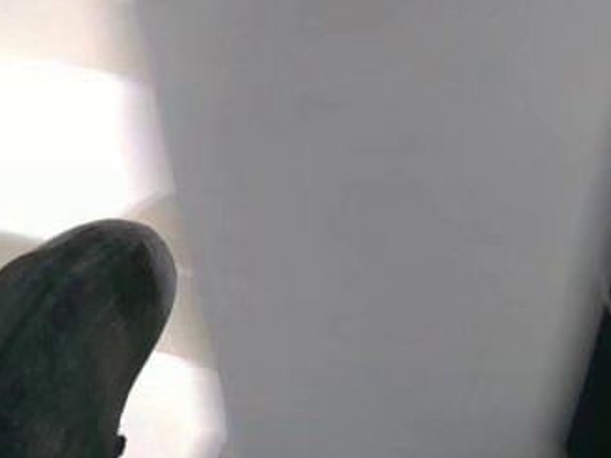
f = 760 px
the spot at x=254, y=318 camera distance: 68 millimeters
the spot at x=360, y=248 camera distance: 62 millimeters
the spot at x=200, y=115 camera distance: 60 millimeters
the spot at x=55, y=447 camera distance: 70 millimeters
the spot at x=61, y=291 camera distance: 76 millimeters
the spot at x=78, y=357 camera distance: 76 millimeters
